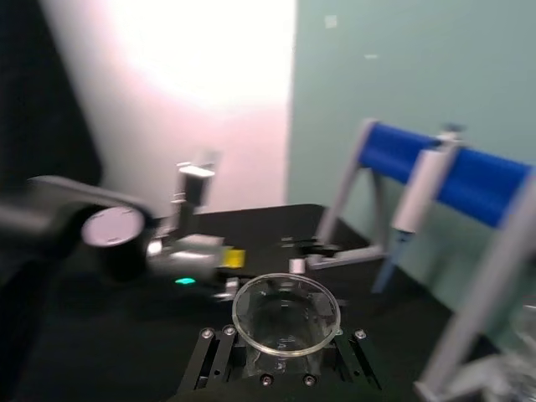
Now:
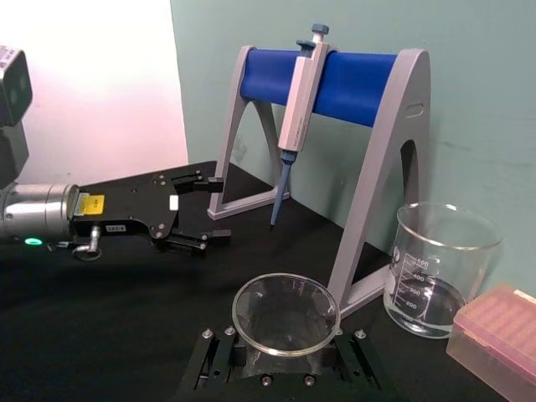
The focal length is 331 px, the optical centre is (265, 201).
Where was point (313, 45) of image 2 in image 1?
[448, 143]
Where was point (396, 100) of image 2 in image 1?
[531, 213]
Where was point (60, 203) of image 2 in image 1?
[212, 256]
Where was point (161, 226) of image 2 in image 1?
hidden
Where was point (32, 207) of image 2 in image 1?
[191, 256]
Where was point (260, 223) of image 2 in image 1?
[359, 280]
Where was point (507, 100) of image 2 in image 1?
out of view
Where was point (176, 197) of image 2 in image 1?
[301, 260]
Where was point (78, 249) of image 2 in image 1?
[218, 294]
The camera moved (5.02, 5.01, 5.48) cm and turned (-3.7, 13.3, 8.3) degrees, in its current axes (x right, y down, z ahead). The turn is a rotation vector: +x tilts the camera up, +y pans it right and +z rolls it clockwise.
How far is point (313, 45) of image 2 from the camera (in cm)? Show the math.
Match in image 1: (448, 143)
Lens distortion: small
Without the rotation = (448, 143) rotated by (3.7, -13.3, -8.3) degrees = (349, 108)
Shift in y = 108 − 45 = 63 px
Pixels from centre = 108 − 201 = -93 px
Depth = (focal length × move down − pixels from centre × move ahead) / shift = (331 × 5.01 − (-93) × 5.48) / 63 = (1658.31 − (-509.64)) / 63 = 2167.95 / 63 = 34.4 cm
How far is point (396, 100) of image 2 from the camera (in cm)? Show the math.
Match in image 1: (531, 213)
Lens distortion: small
Without the rotation = (531, 213) rotated by (3.7, -13.3, -8.3) degrees = (421, 163)
Shift in y = 163 − 100 = 63 px
Pixels from centre = 163 − 201 = -38 px
Depth = (focal length × move down − pixels from centre × move ahead) / shift = (331 × 5.01 − (-38) × 5.48) / 63 = (1658.31 − (-208.24)) / 63 = 1866.55 / 63 = 29.6 cm
